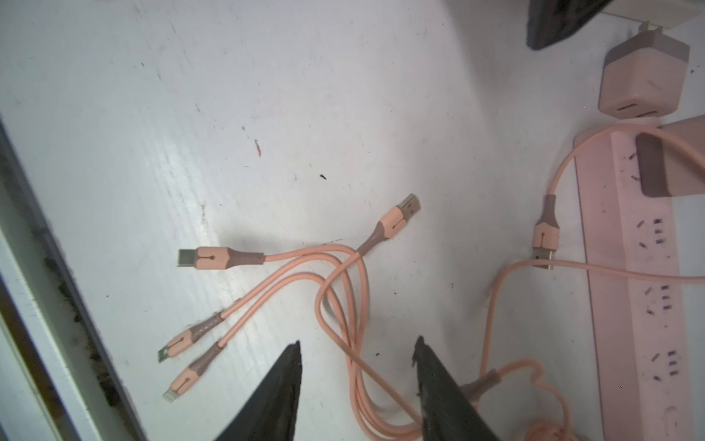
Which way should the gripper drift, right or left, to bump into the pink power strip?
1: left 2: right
2
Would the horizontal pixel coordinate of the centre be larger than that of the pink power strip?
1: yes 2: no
2
